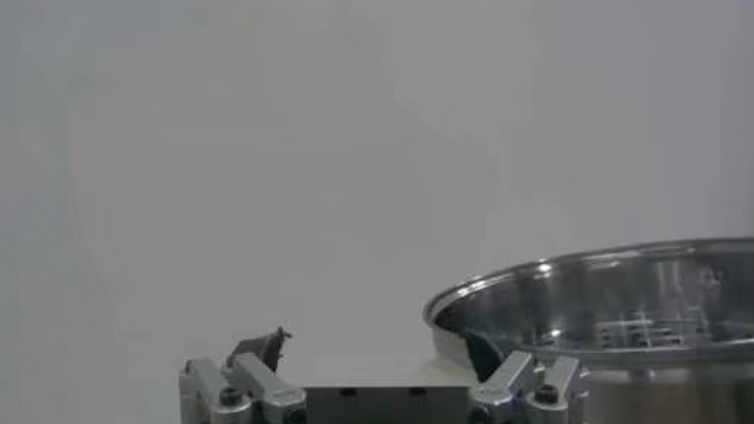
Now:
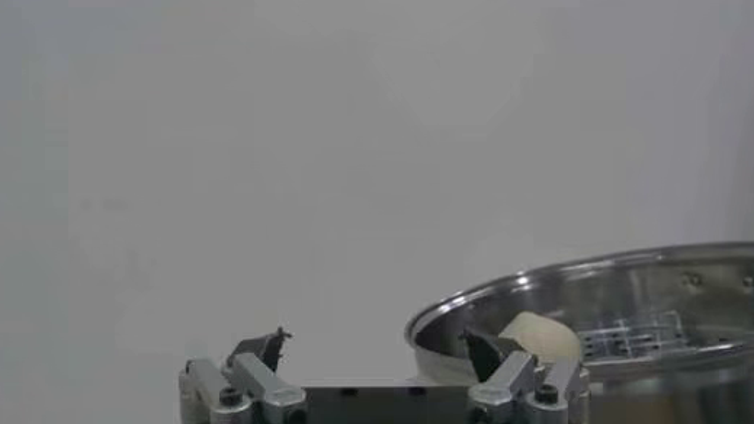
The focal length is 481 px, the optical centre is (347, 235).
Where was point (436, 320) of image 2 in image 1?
[455, 302]
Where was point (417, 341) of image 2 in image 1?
[436, 322]
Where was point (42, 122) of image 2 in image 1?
[59, 87]
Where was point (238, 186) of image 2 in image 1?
[255, 161]
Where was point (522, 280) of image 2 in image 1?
[543, 268]
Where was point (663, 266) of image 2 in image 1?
[690, 259]
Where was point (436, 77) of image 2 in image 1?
[460, 59]
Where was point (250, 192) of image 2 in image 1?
[266, 168]
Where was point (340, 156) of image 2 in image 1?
[359, 135]
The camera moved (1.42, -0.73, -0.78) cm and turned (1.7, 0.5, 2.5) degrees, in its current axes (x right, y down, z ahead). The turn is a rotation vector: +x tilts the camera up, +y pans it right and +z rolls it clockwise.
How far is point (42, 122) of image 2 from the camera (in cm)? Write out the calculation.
Match in image 1: (59, 87)
Lens distortion: small
Corrected for the turn = (59, 87) rotated by (-1.7, -0.5, -2.5) degrees = (50, 114)
Disparity in x = 50 − 42 = 8 px, too small to triangulate
Estimated depth ≈ 57.7 cm
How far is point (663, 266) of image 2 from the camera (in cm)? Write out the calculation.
Match in image 1: (690, 259)
Lens distortion: small
Corrected for the turn = (690, 259) rotated by (-1.7, -0.5, -2.5) degrees = (685, 258)
Disparity in x = 685 − 663 = 22 px
Pixels from centre = 685 − 347 = 338 px
Depth = (focal length × move right − pixels from centre × move ahead) ÷ disparity = (481 × 1.42 − 338 × (-0.78)) ÷ 22 = (683.02 − (-263.64)) ÷ 22 = 946.66 ÷ 22 = 43.0 cm
